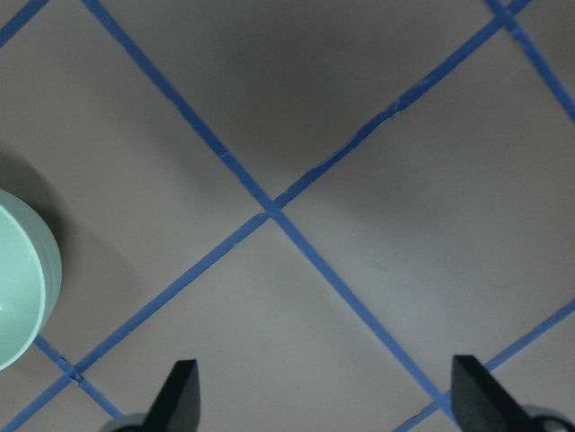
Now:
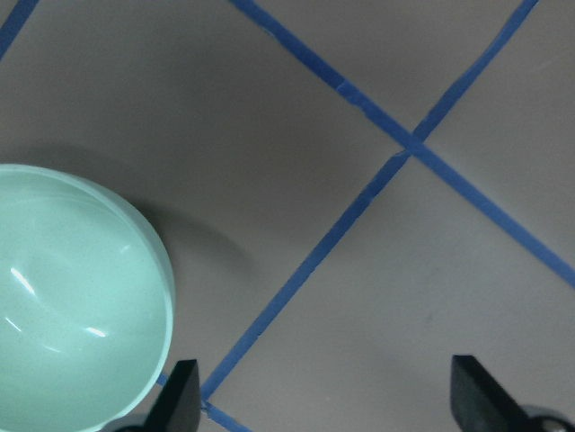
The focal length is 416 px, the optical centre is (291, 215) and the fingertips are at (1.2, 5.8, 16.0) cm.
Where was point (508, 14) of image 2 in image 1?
[359, 128]
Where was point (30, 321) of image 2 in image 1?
out of view
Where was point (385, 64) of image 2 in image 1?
[261, 146]
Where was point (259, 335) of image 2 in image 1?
[131, 331]
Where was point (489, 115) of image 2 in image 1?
[333, 199]
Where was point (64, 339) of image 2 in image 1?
out of view
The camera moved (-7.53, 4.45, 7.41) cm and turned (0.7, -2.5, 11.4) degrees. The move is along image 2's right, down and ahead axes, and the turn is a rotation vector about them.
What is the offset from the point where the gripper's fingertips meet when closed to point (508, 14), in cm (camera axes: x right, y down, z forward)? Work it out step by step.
In image 1: (359, 128)
Lens distortion: small
With the camera's turn undone = (359, 128) rotated by (-0.7, 2.5, -11.4) degrees = (359, 119)
Parallax in x = 359 - 508 = -149 px
Pixels from centre = 359 - 291 = 68 px
Depth = (focal length * move right - pixels from centre * move ahead) / parallax = (416 * (-7.53) - 68 * 7.41) / (-149) = (-3132.48 - 503.88) / (-149) = -3636.36 / (-149) = 24.4 cm
Right of the camera = (x - centre x) * depth / focal length = (508 - 291) * 24.4 / 416 = 12.7 cm
Down from the camera = (y - centre y) * depth / focal length = (14 - 215) * 24.4 / 416 = -11.8 cm
From the fingertips = (right, down, depth) - fingertips = (12.7, -11.8, 24.4) - (1.2, 5.8, 16.0) = (11.5, -17.6, 8.4) cm
Between the fingers? no
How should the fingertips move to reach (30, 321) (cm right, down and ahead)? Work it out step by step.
In image 1: out of view, so can't triangulate
Depth ~ 26.2 cm
Right of the camera = (x - centre x) * depth / focal length = (30 - 291) * 26.2 / 416 = -16.4 cm
Down from the camera = (y - centre y) * depth / focal length = (321 - 215) * 26.2 / 416 = 6.7 cm
From the fingertips = (right, down, depth) - fingertips = (-16.4, 6.7, 26.2) - (1.2, 5.8, 16.0) = (-17.6, 0.9, 10.2) cm
Between the fingers? no
